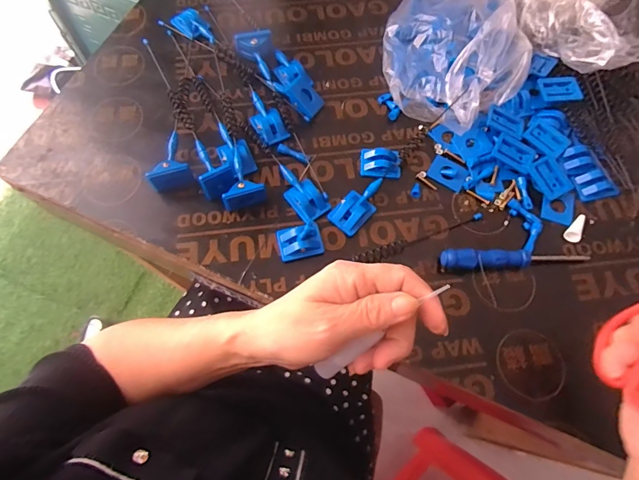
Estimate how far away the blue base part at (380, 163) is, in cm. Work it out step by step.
Edges: (359, 163), (400, 163)
Real size parallel to the image plane ≈ 4.6 cm
Size in the image = 400 - 359 = 41 px
Focal length ≈ 390 px
Distance from the camera = focal length · real size / size in the image = 390 · 4.6 / 41 = 43.8 cm
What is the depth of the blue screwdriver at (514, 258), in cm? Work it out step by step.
Edges: (439, 259), (590, 259)
Real size parallel to the image plane ≈ 15.1 cm
Size in the image = 590 - 439 = 151 px
Distance from the camera = focal length · real size / size in the image = 390 · 15.1 / 151 = 39.0 cm
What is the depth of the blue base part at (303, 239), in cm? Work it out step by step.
Edges: (278, 249), (321, 237)
Real size parallel to the image plane ≈ 4.6 cm
Size in the image = √((321 - 278)² + (249 - 237)²) = 45 px
Distance from the camera = focal length · real size / size in the image = 390 · 4.6 / 45 = 39.9 cm
